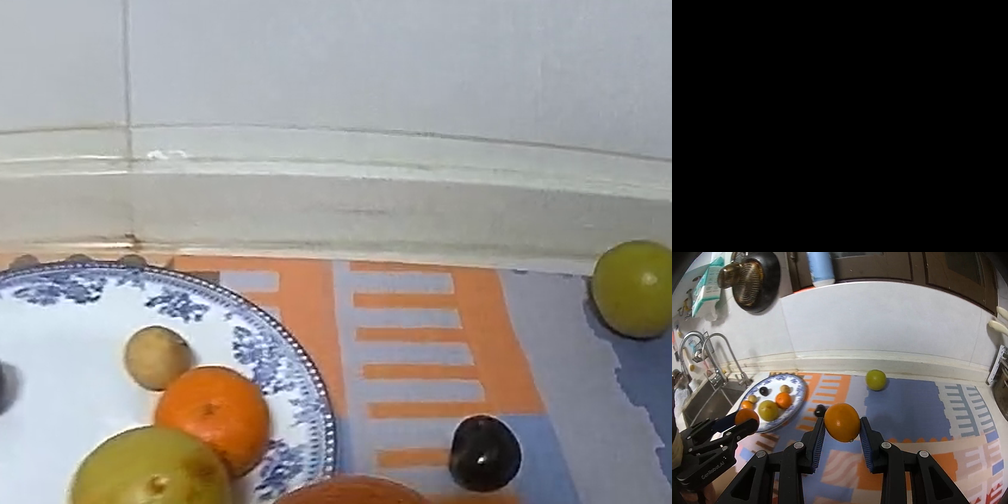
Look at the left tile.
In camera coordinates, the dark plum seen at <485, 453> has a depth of 26.1 centimetres.
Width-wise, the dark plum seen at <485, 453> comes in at 2.8 centimetres.
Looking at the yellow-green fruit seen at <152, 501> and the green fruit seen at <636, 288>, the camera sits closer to the yellow-green fruit.
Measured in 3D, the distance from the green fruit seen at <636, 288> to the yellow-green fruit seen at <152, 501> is 24.7 centimetres.
